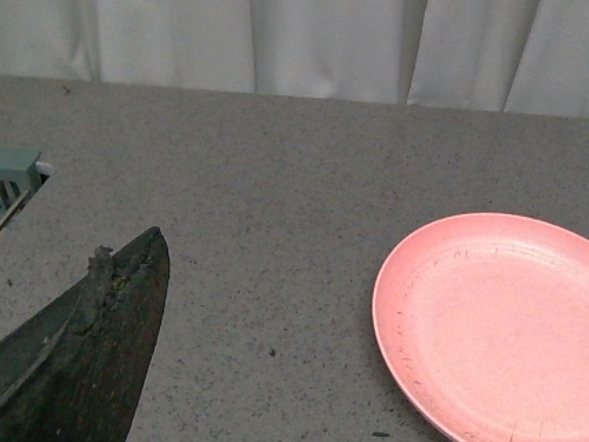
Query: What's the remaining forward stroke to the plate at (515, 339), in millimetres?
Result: roughly 204 millimetres
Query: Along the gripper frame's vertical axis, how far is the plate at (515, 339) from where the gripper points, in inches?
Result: down by 10.4 inches
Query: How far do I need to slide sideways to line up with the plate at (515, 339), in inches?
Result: right by 4.7 inches
